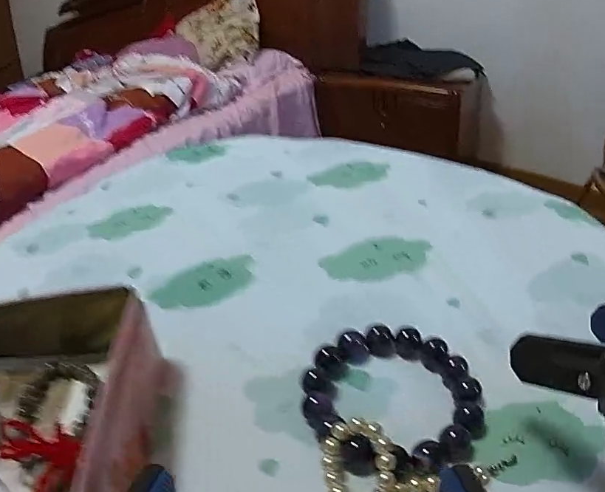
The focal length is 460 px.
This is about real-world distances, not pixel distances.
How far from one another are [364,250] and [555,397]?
0.490ft

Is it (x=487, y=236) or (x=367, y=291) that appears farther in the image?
(x=487, y=236)

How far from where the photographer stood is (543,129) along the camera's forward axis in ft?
5.29

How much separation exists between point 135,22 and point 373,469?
2365mm

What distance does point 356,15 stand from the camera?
5.093 feet

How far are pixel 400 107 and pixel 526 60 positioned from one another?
59.0cm

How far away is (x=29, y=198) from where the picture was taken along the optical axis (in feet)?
2.75

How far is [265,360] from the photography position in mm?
215

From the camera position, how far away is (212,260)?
11.55 inches

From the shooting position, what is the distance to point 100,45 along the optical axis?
6.964ft

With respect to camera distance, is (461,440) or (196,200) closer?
(461,440)

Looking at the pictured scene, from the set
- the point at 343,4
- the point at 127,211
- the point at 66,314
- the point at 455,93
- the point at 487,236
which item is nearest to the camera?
the point at 66,314

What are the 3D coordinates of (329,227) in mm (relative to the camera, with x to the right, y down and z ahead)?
(19, -13, 316)

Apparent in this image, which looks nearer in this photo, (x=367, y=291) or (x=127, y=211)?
(x=367, y=291)

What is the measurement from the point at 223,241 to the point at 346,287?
0.10 m

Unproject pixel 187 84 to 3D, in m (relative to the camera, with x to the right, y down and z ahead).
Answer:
(-0.332, -0.491, 1.263)

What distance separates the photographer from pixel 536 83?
1.53 metres

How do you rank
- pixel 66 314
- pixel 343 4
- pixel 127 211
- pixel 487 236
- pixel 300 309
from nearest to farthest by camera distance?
pixel 66 314, pixel 300 309, pixel 487 236, pixel 127 211, pixel 343 4

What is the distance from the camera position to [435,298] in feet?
0.80

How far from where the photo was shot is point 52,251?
327 millimetres

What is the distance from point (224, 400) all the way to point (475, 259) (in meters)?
0.17

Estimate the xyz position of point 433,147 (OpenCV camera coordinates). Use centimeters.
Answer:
(43.8, -34.9, 148.5)

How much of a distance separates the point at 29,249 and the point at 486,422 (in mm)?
358
